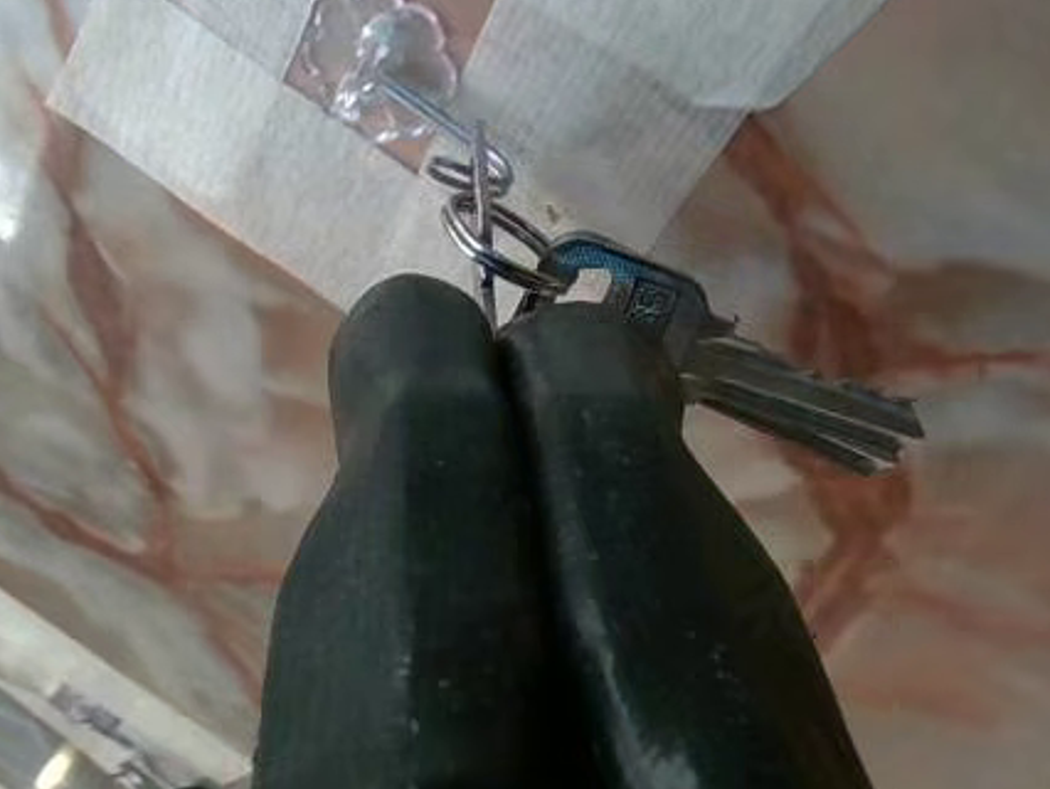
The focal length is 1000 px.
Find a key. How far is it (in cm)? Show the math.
Position in the image: (854, 425)
Endpoints: (544, 256), (897, 457)
Apparent size = sqrt((897 - 544)^2 + (457 - 256)^2) = 406 px
True size ≈ 5.3 cm
Distance = focal length * true size / apparent size = 1000 * 5.3 / 406 = 13.1 cm
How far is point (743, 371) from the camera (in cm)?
13.0
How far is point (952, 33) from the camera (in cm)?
10.3
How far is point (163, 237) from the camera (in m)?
0.18
